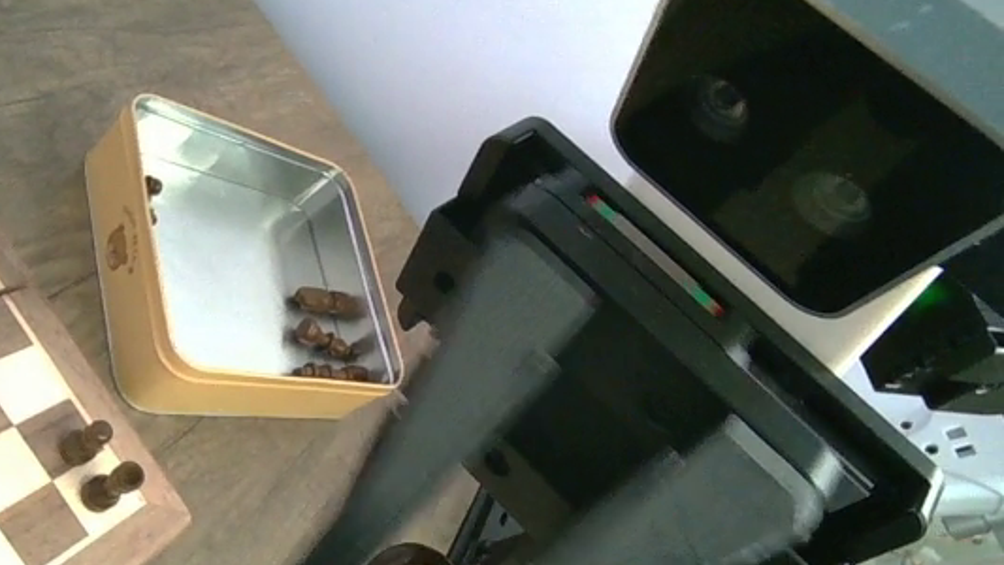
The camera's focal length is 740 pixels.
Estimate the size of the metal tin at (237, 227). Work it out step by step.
Real span ≈ 19.4 cm
Endpoints: (222, 121), (264, 414)
Apparent span = √((264 - 222)² + (414 - 121)²) = 296 px
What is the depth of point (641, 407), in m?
0.127
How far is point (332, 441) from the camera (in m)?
0.509
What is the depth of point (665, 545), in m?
0.110
